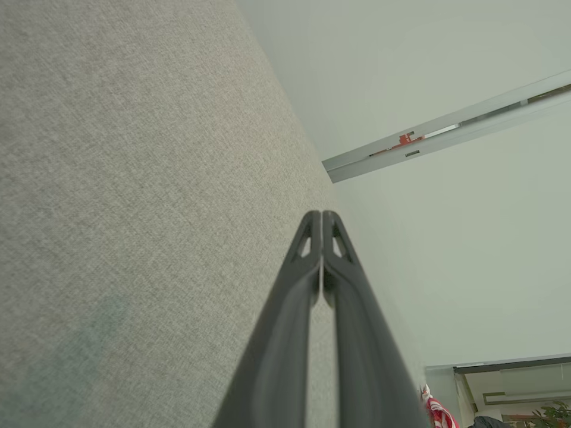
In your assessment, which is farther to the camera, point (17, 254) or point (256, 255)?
point (256, 255)

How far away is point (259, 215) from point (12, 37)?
0.178 metres

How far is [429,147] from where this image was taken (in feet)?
2.202

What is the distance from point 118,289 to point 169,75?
14.8 cm

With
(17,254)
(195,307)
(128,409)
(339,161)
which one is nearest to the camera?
(17,254)

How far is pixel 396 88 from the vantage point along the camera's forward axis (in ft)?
2.027

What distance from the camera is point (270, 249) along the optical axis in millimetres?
254

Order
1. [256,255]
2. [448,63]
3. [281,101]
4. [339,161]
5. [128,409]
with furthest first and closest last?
[339,161]
[448,63]
[281,101]
[256,255]
[128,409]

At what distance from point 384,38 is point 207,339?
0.641m

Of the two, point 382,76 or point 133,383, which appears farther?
point 382,76

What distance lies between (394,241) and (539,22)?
0.604m

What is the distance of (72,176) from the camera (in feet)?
0.470

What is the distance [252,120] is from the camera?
28.6cm

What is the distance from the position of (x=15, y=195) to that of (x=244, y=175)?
0.149m

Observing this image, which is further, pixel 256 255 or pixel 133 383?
pixel 256 255

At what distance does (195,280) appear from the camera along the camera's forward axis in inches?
7.25

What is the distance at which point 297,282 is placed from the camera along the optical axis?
7.1 centimetres

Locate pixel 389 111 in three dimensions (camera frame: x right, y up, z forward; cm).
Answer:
(24.5, 24.3, 65.0)

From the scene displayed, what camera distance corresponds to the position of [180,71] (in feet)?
0.718

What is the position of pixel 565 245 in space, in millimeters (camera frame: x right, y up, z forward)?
(781, -89, 717)

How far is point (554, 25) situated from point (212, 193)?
71.1 centimetres

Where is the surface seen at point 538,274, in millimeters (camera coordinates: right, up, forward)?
(765, -186, 793)

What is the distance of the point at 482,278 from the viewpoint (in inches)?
33.49
